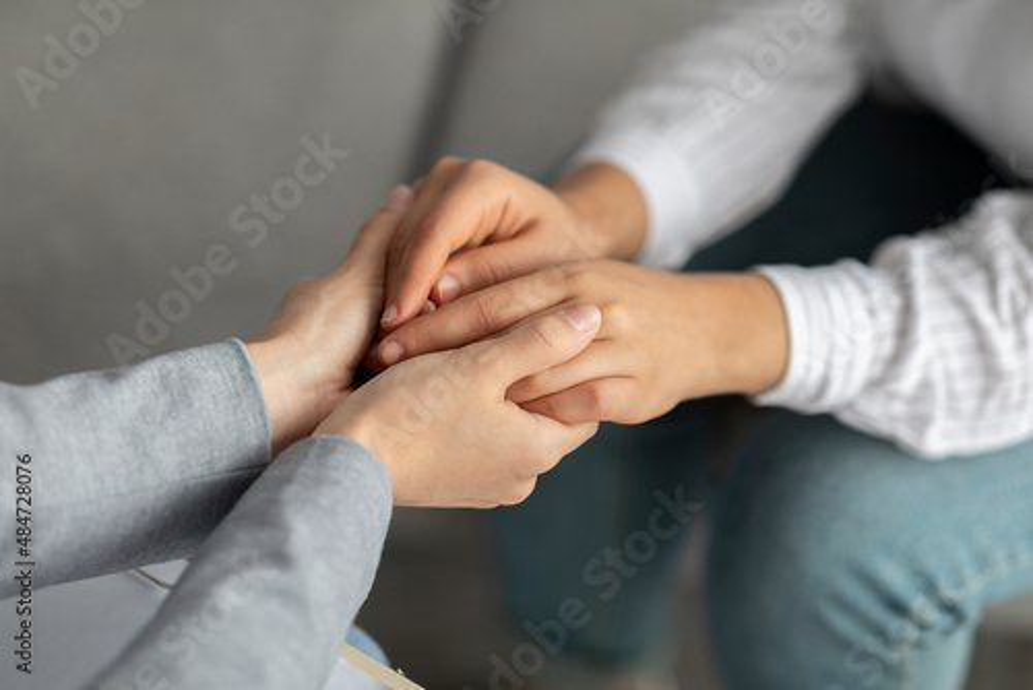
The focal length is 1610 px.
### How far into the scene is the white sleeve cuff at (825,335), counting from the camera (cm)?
about 77.1 cm

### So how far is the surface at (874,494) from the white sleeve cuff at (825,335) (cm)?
about 8.3 cm

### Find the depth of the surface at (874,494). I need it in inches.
about 30.8 in

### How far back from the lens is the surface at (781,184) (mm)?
about 934 mm

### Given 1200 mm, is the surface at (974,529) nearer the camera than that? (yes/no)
yes

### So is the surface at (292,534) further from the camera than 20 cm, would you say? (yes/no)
yes

